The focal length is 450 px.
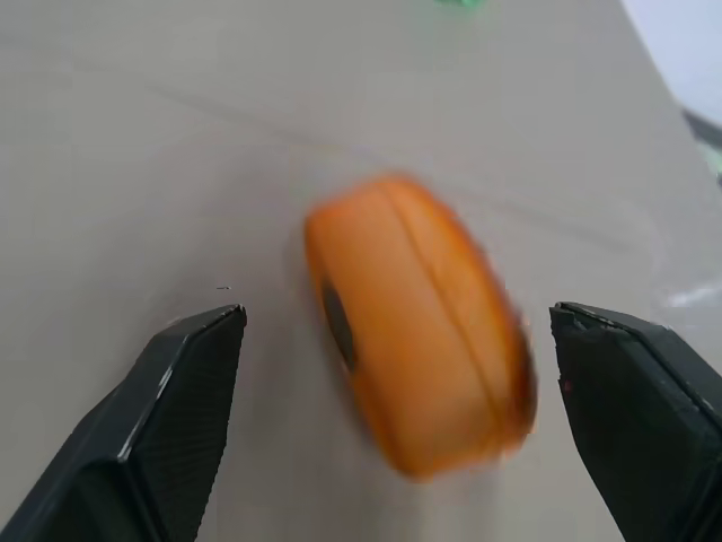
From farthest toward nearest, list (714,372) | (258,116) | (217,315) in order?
(258,116)
(217,315)
(714,372)

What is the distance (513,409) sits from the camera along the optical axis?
0.09 metres

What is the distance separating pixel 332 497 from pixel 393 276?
0.05 m

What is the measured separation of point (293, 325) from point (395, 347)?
3.9cm

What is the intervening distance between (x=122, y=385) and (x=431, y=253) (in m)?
0.07

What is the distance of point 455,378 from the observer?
3.55 inches

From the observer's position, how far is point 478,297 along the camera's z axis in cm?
10.2

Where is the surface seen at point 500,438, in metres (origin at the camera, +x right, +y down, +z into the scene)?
(0.029, 0.034, 0.089)

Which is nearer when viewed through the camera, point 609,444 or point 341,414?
point 609,444

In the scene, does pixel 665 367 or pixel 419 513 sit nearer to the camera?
pixel 665 367

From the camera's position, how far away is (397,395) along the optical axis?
9.1 cm

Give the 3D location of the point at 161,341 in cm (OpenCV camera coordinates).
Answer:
(-3.2, 1.2, 7.4)

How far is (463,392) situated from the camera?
8.9 centimetres

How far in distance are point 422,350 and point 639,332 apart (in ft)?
0.13

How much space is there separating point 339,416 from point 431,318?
39 mm

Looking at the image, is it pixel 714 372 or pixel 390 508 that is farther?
pixel 390 508

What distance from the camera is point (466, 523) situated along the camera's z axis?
4.17 inches

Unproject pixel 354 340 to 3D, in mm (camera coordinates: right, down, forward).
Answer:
(0, 15, 100)

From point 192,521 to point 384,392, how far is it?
42mm

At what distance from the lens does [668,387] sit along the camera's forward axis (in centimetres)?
6.3

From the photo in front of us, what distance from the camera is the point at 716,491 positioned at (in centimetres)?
5.6

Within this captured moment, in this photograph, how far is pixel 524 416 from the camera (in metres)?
0.09

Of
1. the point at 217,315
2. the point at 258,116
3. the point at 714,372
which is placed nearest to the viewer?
the point at 714,372
